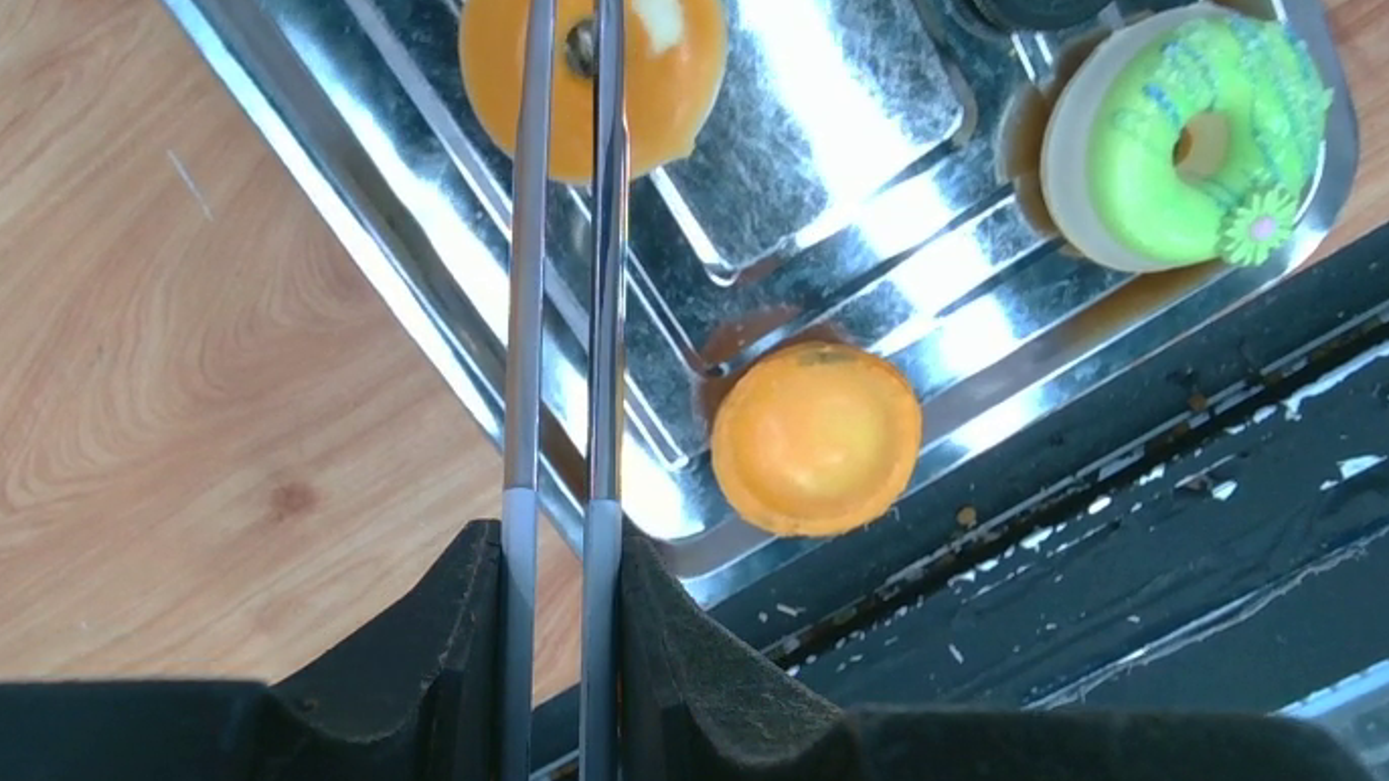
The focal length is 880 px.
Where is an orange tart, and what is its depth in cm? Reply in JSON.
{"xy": [667, 96], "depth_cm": 19.9}
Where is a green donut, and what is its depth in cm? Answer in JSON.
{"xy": [1191, 132], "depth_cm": 23.4}
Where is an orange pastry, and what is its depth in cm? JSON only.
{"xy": [816, 436], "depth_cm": 26.0}
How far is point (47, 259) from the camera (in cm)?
26.7
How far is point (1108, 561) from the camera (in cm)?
30.6
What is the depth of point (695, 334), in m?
0.276
